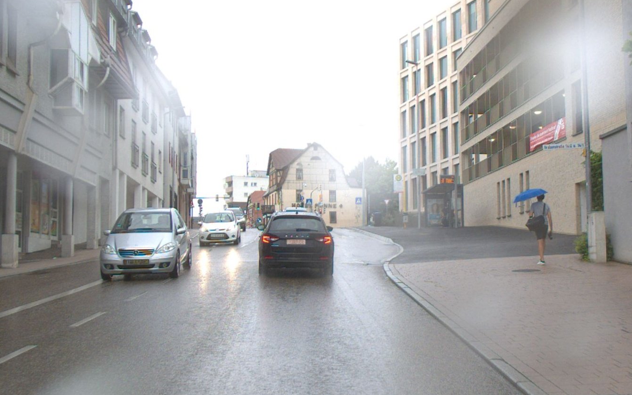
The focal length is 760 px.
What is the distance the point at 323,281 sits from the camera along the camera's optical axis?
54.9 ft

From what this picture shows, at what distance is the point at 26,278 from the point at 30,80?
5952 millimetres

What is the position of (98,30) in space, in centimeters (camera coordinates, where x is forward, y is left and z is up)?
(2820, 798, 582)

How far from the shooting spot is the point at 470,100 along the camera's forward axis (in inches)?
2129

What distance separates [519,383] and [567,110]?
31931 mm

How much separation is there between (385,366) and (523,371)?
1321mm

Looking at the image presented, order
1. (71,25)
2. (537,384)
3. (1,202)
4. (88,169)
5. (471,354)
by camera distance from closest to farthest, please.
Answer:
(537,384)
(471,354)
(71,25)
(1,202)
(88,169)

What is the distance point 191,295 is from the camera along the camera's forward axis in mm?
13881

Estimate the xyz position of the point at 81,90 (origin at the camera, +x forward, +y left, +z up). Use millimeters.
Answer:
(24956, 7593, 3321)

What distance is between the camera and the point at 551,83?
127 feet

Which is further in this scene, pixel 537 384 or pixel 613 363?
pixel 613 363

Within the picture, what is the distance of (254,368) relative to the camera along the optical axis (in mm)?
7290

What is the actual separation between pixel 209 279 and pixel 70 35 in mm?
10432

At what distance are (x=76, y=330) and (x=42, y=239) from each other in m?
21.0

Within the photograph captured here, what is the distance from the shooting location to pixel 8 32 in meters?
20.5

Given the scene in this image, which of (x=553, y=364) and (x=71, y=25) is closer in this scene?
(x=553, y=364)

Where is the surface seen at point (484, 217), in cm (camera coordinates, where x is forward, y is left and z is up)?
(5060, -1122, -126)

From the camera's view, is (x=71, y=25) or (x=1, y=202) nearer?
(x=71, y=25)

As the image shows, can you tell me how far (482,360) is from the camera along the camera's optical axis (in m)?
7.96

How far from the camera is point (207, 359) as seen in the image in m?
7.86

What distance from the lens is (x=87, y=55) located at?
84.3 feet

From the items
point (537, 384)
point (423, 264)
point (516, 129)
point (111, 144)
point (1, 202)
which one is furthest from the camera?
point (516, 129)

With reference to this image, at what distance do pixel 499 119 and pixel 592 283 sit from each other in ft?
111
